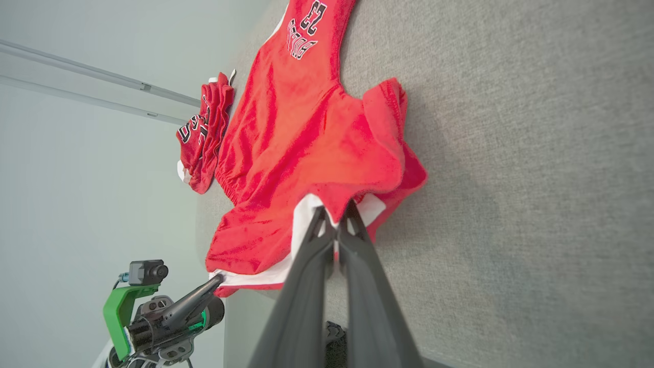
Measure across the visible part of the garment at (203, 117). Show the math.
Physical span ≈ 23.2 cm
Endpoints: (187, 182), (214, 78)
Span in pixels = √((214 - 187)² + (182 - 78)²) = 107 px
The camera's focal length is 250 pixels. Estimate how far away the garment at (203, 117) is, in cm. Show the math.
Distance = focal length × physical span / span in pixels = 250 × 23.2 / 107 = 54.2 cm
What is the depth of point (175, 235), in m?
1.06
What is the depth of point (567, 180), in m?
0.11
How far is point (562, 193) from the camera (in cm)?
11.0
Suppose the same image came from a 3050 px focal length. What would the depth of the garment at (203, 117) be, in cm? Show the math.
Distance = focal length × physical span / span in pixels = 3050 × 23.2 / 107 = 661.3 cm
